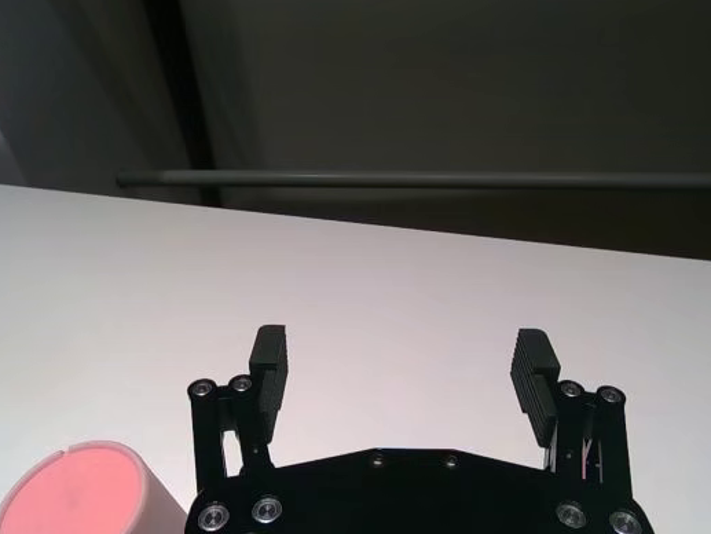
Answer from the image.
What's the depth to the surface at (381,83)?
Estimated at 85.3 cm.
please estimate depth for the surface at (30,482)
Close to 19.6 cm.
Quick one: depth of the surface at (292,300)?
About 38.7 cm from the camera.
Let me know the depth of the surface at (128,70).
I'd estimate 82.3 cm.
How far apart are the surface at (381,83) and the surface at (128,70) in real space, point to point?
38.4 cm
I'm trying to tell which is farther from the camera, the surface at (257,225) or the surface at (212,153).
I'd go with the surface at (212,153).
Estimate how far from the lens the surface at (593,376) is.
Depth: 31.5 cm.
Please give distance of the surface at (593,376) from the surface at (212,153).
Close to 85.6 cm.
